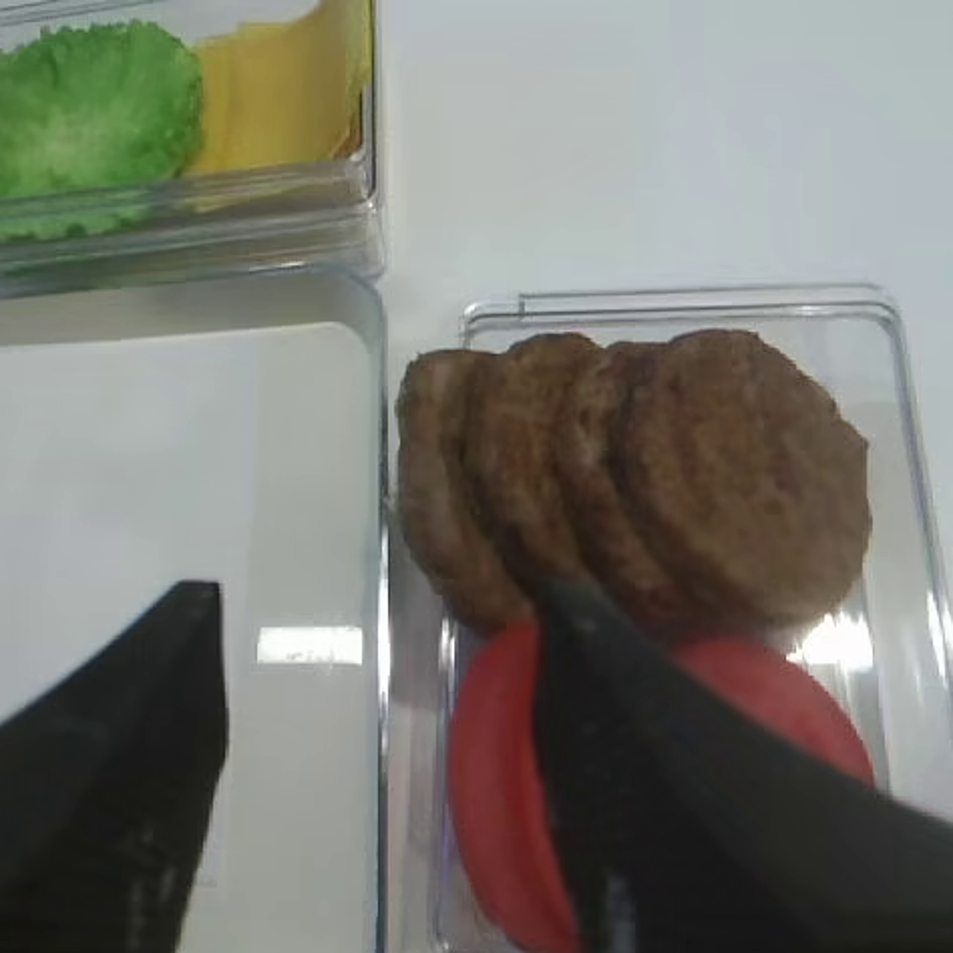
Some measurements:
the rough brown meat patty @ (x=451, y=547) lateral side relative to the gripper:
right
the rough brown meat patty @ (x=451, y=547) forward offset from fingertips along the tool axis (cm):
13.0
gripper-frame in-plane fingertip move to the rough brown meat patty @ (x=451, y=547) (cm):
1.9 right and 5.2 down
